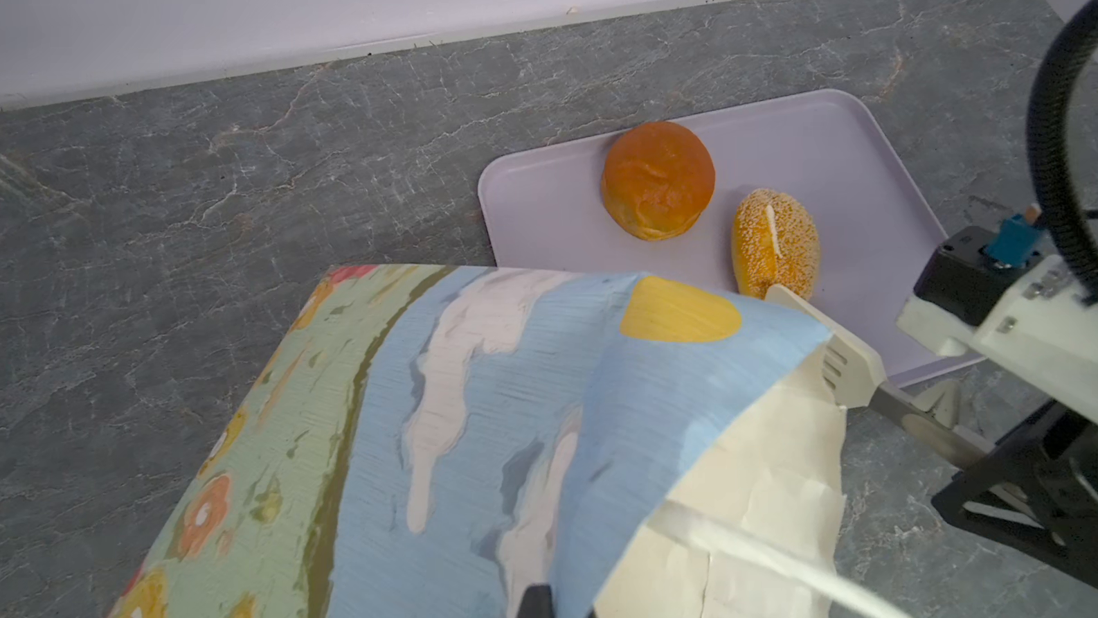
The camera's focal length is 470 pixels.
With the gripper camera view in mind, would the round brown bun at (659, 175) be wider than 5 centimetres? Answer: yes
In the wrist camera's frame, what's the left/right, up/down and forward/back translation from the round brown bun at (659, 175) to the lilac tray at (807, 147)? (in centimetres) Count left and up and forward as positive. Answer: -15.6, +5.0, +7.2
